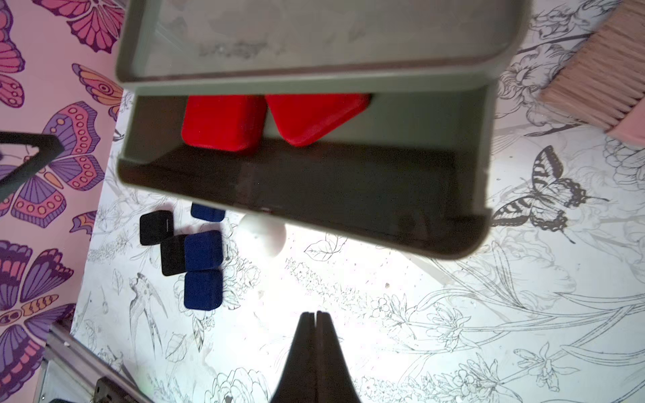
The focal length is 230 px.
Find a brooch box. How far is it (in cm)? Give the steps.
Pixel: (204, 249)
Edge pixels: (185, 252), (222, 249)
Span in the image = √((222 − 185)² + (252 − 249)²) = 37 px
Physical span ≈ 6.1 cm
Depth = focal length × physical span ÷ span in the image = 230 × 6.1 ÷ 37 = 37.9 cm
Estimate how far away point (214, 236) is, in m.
0.36
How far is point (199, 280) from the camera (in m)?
0.34
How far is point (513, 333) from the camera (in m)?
0.22
